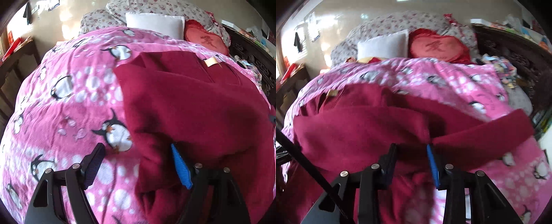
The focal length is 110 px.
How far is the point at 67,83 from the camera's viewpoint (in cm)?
14.2

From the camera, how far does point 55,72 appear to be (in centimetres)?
14.5

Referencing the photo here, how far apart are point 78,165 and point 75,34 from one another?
136.8 cm

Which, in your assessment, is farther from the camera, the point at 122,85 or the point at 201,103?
the point at 122,85

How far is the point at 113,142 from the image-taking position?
4.81 inches

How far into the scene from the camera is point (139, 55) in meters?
0.136

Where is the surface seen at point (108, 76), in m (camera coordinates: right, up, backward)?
(-0.043, 0.061, -0.149)

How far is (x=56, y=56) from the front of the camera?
16.5 centimetres

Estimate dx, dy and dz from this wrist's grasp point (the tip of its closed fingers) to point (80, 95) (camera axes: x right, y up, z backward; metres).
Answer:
(-0.085, 0.065, -0.011)

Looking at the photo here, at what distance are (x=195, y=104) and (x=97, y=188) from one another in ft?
0.475

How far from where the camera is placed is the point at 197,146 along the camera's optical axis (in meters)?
0.101

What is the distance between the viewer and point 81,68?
14.3cm

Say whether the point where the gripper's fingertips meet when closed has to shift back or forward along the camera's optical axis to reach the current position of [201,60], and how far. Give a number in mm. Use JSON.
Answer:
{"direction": "forward", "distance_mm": 34}

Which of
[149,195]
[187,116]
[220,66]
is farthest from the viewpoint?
[220,66]

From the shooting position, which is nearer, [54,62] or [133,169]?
[133,169]

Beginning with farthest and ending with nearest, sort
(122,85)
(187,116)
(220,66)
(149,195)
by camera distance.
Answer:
(220,66) → (122,85) → (187,116) → (149,195)

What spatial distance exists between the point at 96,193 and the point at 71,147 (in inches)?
2.49

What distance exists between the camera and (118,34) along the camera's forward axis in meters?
0.204

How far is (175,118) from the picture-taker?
106 mm

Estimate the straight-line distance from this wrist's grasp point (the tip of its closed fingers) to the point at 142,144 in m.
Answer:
0.030

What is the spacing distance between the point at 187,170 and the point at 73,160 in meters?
0.122

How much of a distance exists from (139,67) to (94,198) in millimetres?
165

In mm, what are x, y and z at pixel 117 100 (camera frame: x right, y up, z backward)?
(-28, 23, -147)

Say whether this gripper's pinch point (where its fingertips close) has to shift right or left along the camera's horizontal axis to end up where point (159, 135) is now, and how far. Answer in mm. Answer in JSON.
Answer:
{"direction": "right", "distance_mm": 23}

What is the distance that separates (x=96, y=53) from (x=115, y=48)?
0.107 feet

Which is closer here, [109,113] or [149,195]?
[149,195]

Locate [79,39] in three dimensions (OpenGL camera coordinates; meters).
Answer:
(-0.156, 0.210, -0.200)
